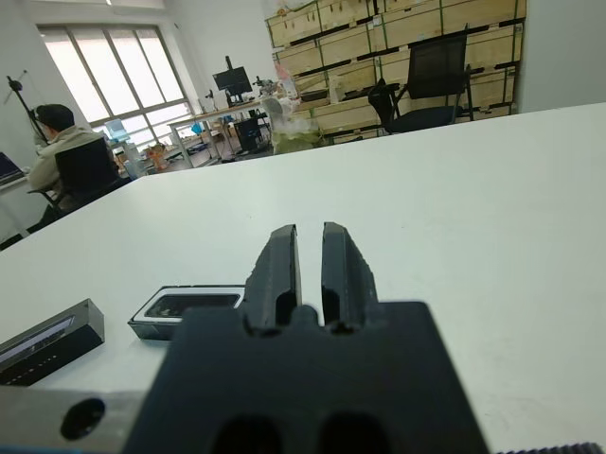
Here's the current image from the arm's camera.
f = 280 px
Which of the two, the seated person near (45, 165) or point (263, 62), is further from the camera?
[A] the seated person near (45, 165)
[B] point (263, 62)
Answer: B
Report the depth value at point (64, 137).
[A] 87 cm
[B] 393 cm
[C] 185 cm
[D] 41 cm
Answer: C
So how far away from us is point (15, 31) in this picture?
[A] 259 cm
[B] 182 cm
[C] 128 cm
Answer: A
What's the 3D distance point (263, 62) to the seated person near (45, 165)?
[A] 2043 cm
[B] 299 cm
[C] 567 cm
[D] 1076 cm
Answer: B
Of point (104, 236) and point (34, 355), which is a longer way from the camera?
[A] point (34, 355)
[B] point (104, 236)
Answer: B
